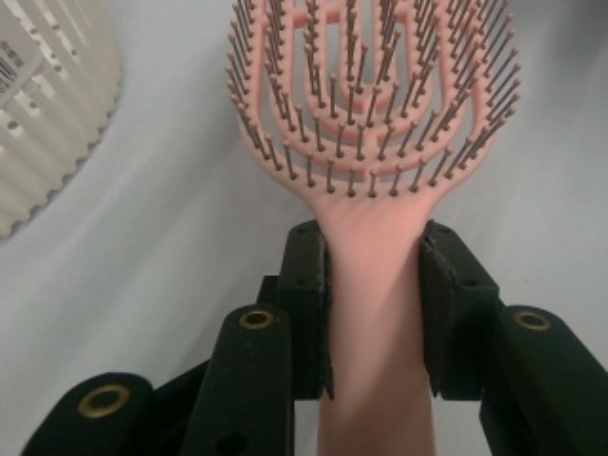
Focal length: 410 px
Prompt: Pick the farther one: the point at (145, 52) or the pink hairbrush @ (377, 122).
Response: The point at (145, 52)

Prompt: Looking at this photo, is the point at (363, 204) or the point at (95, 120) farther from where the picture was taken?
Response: The point at (95, 120)

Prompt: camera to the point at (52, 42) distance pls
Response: 0.130 m

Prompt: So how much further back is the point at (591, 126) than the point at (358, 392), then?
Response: 0.083 m

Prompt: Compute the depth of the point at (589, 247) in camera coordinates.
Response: 0.148 m

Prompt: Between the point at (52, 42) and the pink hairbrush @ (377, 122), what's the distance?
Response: 0.106 m

